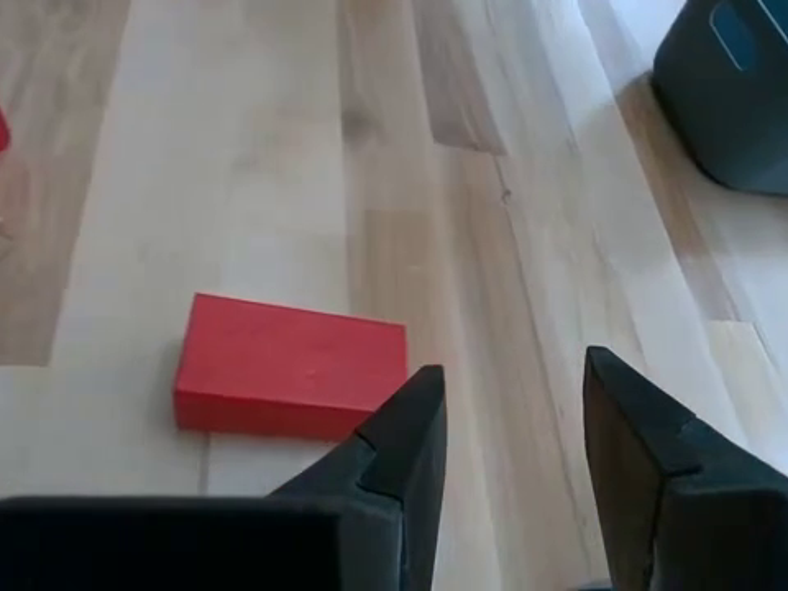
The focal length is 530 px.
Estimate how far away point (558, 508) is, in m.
0.18
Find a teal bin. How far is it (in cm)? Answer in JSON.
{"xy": [778, 71], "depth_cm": 26.8}
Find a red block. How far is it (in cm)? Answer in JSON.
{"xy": [289, 371], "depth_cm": 14.1}
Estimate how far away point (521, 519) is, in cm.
17.7
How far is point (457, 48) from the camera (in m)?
0.29
